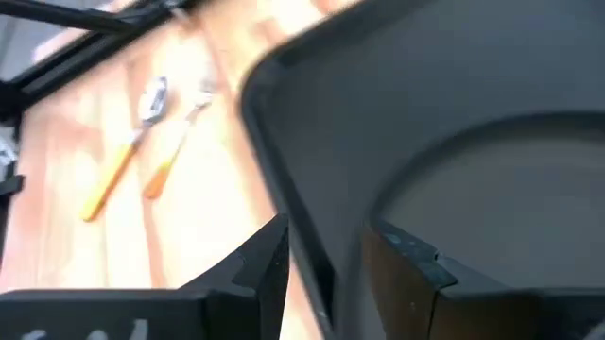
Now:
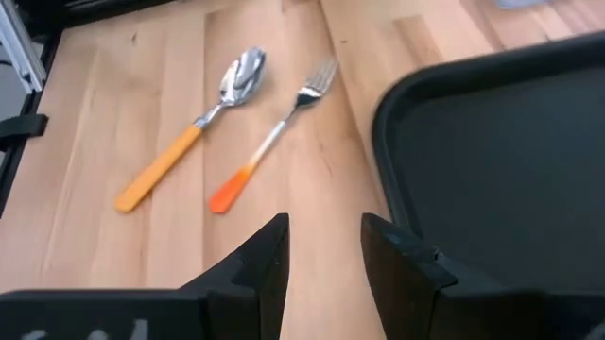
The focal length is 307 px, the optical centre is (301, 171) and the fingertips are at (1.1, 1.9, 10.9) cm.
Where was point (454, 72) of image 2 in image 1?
[296, 46]
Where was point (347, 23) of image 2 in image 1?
[225, 35]
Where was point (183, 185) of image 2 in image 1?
[126, 189]
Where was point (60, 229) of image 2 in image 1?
[45, 248]
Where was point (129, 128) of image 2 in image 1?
[83, 163]
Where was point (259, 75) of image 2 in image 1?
[164, 94]
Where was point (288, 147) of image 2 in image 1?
[193, 140]
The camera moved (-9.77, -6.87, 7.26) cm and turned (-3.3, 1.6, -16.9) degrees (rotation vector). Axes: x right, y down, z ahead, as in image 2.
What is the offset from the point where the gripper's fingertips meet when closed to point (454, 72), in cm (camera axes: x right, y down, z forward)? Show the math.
Match in image 1: (296, 46)
Lens distortion: small
With the camera's turn undone = (296, 46) rotated by (3.3, -1.6, 16.9) degrees = (327, 28)
Parallax in x = 327 - 454 = -127 px
Pixels from centre = 327 - 301 = 26 px
Depth = (focal length * move right - pixels from centre * move ahead) / parallax = (307 * (-9.77) - 26 * 7.26) / (-127) = (-2999.39 - 188.76) / (-127) = -3188.15 / (-127) = 25.1 cm
Right of the camera ≈ 12.7 cm
Down from the camera ≈ -8.2 cm
Offset = (right, down, depth) - fingertips = (12.7, -8.2, 25.1) - (1.1, 1.9, 10.9) = (11.6, -10.1, 14.2) cm
Between the fingers? no
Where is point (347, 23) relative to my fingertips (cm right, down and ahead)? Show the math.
Match in image 1: (225, 35)
Lens distortion: small
With the camera's turn undone = (225, 35) rotated by (3.3, -1.6, 16.9) degrees = (261, -6)
Parallax in x = 261 - 347 = -86 px
Pixels from centre = 261 - 301 = -40 px
Depth = (focal length * move right - pixels from centre * move ahead) / parallax = (307 * (-9.77) - (-40) * 7.26) / (-86) = (-2999.39 - (-290.4)) / (-86) = -2708.99 / (-86) = 31.5 cm
Right of the camera = (x - centre x) * depth / focal length = (347 - 301) * 31.5 / 307 = 4.7 cm
Down from the camera = (y - centre y) * depth / focal length = (23 - 171) * 31.5 / 307 = -15.2 cm
Offset = (right, down, depth) - fingertips = (4.7, -15.2, 31.5) - (1.1, 1.9, 10.9) = (3.6, -17.1, 20.6) cm
Between the fingers? no
